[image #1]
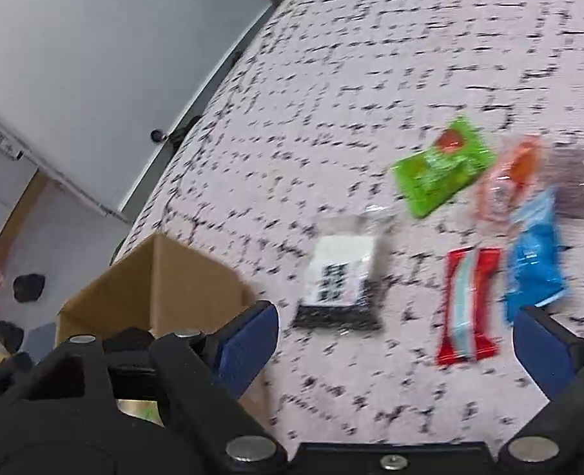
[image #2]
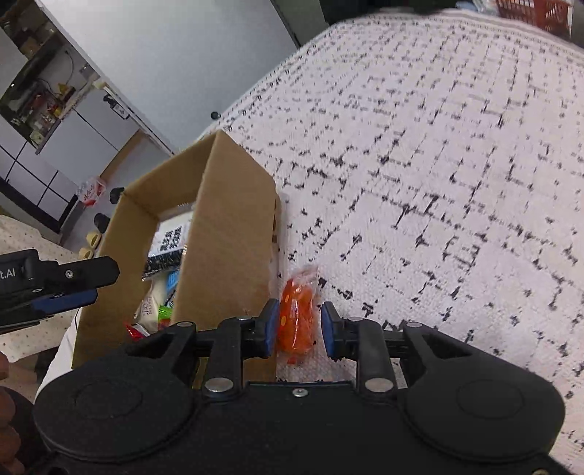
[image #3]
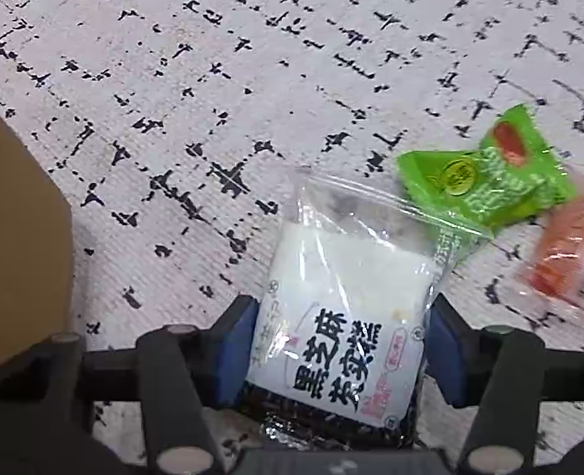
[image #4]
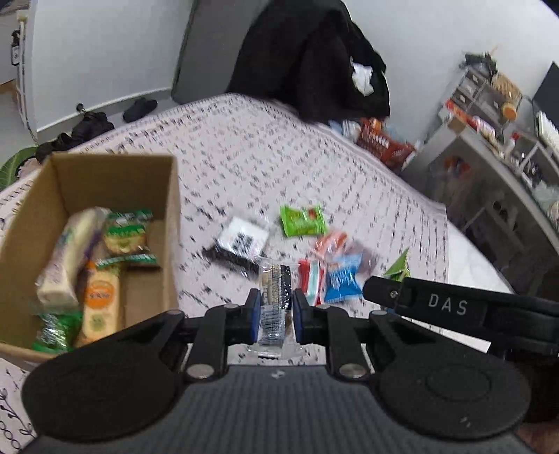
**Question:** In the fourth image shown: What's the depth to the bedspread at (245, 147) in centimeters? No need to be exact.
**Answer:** 45 cm

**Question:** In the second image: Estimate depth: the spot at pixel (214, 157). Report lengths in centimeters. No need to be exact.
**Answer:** 17 cm

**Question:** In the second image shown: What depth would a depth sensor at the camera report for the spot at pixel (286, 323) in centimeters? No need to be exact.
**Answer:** 15 cm

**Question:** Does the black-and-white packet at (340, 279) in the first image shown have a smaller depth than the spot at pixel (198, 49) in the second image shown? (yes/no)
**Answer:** yes

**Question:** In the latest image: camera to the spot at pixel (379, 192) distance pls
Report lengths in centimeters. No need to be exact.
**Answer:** 51 cm

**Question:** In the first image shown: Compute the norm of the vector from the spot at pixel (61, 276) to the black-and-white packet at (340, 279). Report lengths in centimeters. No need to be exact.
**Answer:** 169 cm

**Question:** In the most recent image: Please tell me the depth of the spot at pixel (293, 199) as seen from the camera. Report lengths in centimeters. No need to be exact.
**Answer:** 40 cm

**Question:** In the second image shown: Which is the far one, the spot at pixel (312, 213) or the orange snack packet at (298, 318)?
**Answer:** the spot at pixel (312, 213)

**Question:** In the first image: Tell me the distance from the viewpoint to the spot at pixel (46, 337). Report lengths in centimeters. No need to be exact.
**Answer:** 155 cm

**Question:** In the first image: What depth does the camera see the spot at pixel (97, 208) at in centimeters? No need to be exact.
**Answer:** 166 cm

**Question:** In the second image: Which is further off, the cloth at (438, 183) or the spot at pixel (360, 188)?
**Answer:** the spot at pixel (360, 188)

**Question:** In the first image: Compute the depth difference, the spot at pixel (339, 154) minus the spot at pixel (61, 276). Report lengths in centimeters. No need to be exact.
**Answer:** -131 cm

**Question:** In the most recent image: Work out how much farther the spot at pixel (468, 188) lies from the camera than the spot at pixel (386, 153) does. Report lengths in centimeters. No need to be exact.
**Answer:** 13 cm

